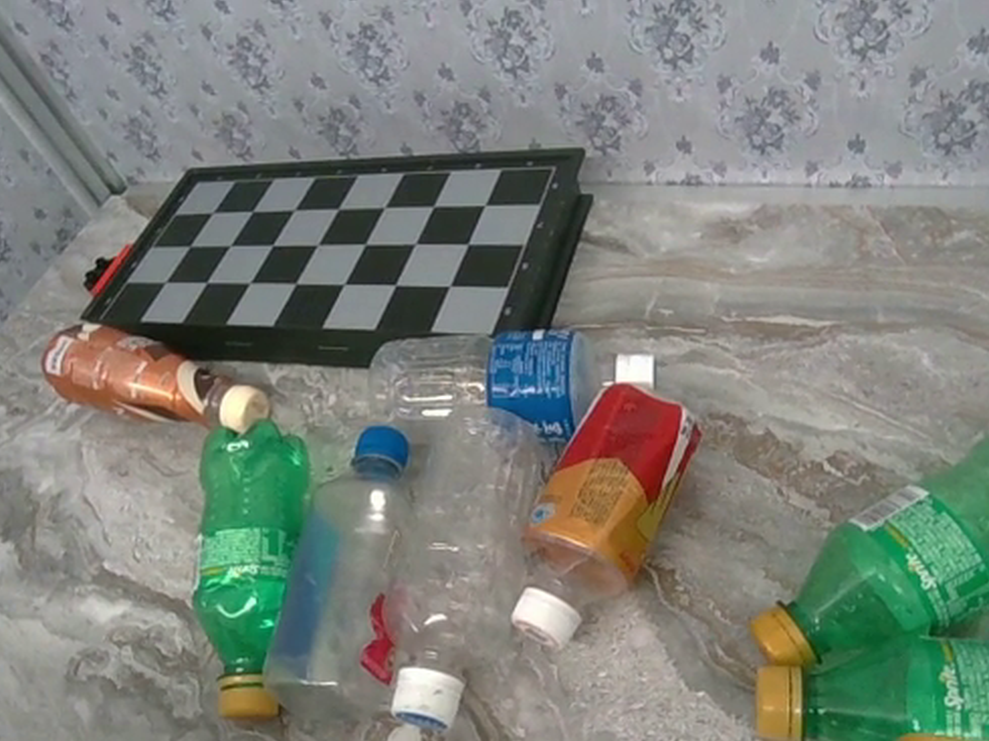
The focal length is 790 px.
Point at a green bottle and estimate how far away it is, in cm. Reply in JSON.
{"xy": [935, 554], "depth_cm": 31.6}
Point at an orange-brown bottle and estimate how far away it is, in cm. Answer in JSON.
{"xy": [110, 370], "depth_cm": 52.9}
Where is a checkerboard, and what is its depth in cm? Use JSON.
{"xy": [303, 261], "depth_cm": 56.6}
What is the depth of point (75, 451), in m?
0.576
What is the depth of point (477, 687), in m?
0.396
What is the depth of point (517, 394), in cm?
42.4
